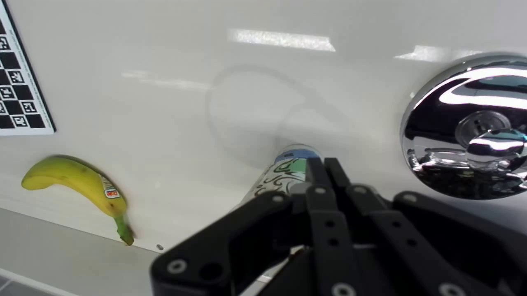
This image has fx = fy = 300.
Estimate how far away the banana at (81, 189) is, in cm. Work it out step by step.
True size ~ 15.1 cm
Edge pixels: (35, 164), (126, 214)
Size in pixels = sqrt((126 - 35)**2 + (214 - 164)**2) = 104 px
Distance from the camera = focal length * true size / size in pixels = 300 * 15.1 / 104 = 43.6 cm
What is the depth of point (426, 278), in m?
0.072
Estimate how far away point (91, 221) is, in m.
0.516
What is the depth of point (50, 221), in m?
0.559
